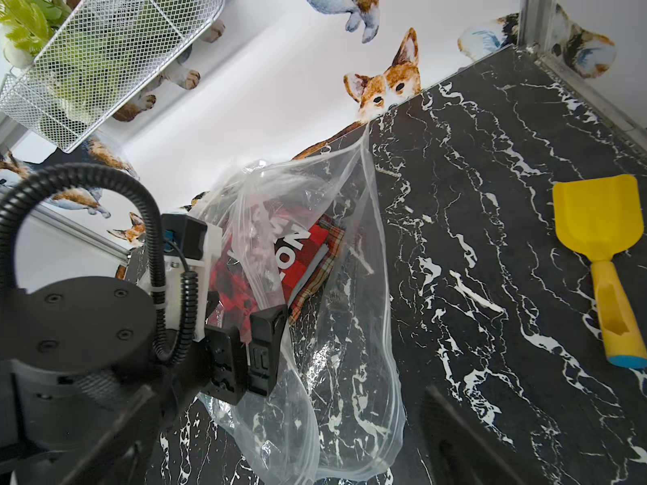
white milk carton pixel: No white milk carton visible.
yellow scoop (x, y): x=602, y=251
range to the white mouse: White mouse not visible.
